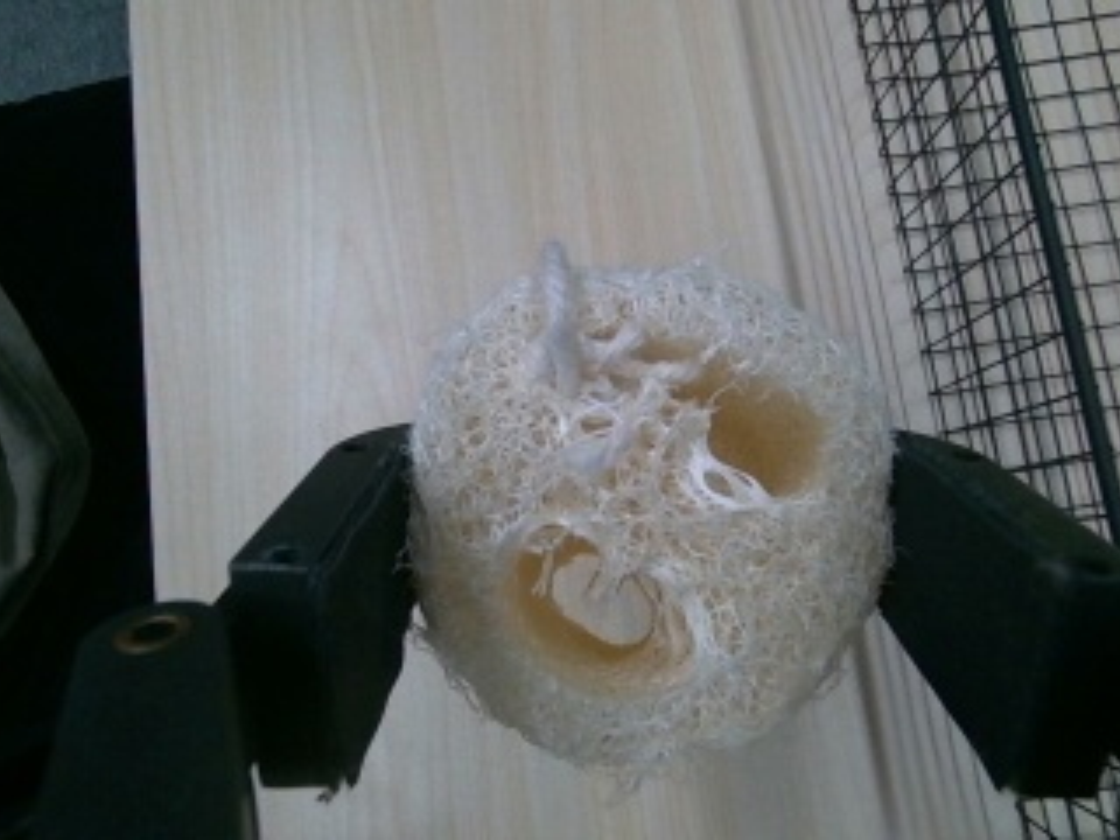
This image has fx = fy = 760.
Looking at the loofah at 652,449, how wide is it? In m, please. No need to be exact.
0.05 metres

